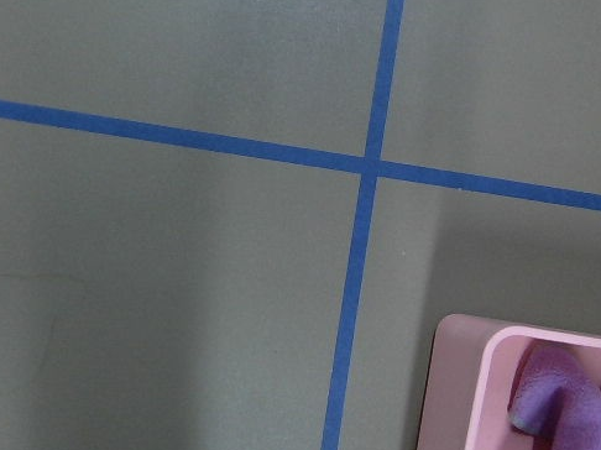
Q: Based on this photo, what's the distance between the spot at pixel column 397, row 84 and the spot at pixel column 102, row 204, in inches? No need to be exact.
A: roughly 7 in
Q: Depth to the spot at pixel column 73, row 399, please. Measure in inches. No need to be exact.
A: roughly 13 in
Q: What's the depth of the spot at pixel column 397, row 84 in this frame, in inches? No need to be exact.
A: roughly 14 in
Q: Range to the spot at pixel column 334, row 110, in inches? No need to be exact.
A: roughly 13 in
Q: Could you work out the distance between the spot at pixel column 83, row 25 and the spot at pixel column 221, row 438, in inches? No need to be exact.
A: roughly 10 in
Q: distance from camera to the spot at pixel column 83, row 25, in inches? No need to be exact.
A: roughly 13 in
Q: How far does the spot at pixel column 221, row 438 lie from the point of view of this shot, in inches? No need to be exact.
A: roughly 13 in
